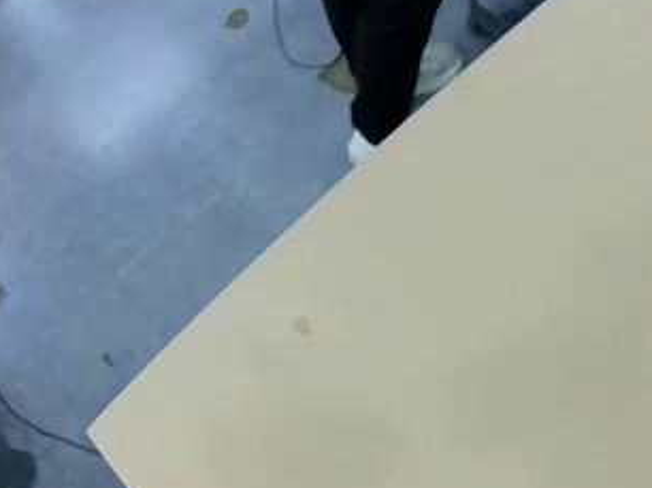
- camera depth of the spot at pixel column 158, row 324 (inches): 76
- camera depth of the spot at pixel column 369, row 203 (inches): 34
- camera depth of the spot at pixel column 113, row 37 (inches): 99
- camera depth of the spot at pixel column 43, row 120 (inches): 96
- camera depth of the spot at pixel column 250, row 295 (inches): 34
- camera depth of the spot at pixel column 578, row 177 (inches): 32
